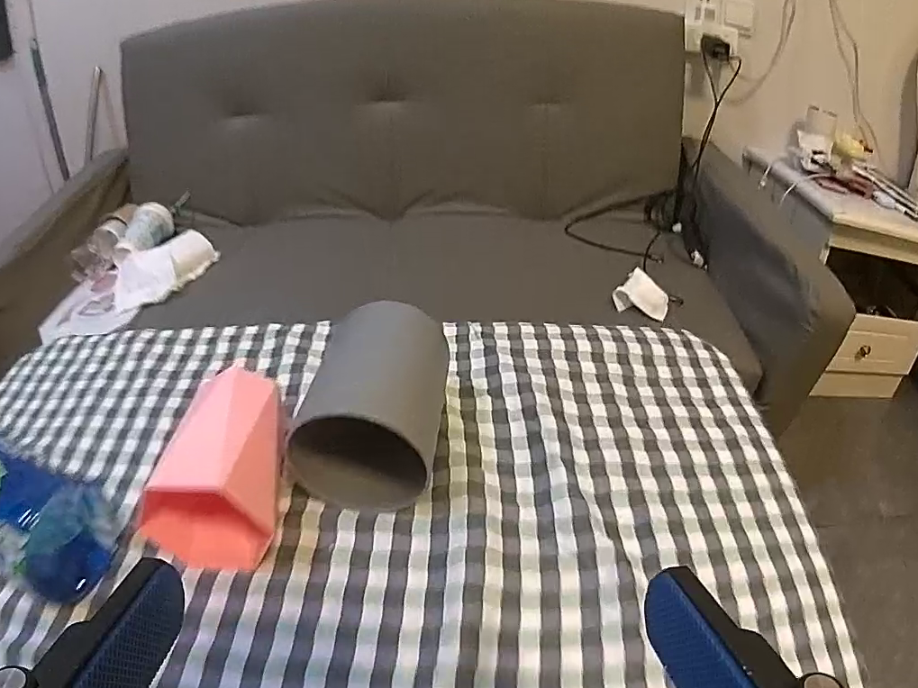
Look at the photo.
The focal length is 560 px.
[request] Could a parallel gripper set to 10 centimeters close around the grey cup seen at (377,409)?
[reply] yes
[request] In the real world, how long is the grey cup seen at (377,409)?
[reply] 11.5 centimeters
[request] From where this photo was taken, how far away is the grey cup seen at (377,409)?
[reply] 24.2 centimeters
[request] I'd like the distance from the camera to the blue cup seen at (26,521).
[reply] 20.1 centimeters
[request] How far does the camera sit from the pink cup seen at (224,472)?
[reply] 22.8 centimeters
